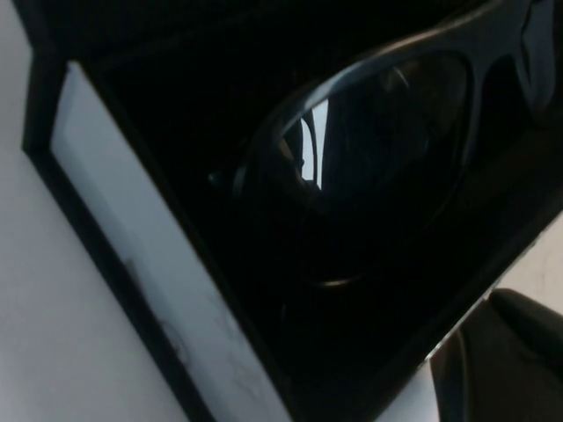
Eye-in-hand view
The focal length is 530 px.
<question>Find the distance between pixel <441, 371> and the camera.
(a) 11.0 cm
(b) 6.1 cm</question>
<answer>(a) 11.0 cm</answer>
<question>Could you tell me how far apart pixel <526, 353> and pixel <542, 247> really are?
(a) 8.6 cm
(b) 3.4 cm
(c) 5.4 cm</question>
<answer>(a) 8.6 cm</answer>
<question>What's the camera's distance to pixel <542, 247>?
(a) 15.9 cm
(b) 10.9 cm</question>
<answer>(a) 15.9 cm</answer>
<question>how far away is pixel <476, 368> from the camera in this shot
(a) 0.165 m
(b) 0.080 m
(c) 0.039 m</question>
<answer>(b) 0.080 m</answer>
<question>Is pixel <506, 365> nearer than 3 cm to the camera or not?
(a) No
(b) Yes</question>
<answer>(a) No</answer>
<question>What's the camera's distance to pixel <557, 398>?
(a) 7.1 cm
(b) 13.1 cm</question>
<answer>(a) 7.1 cm</answer>
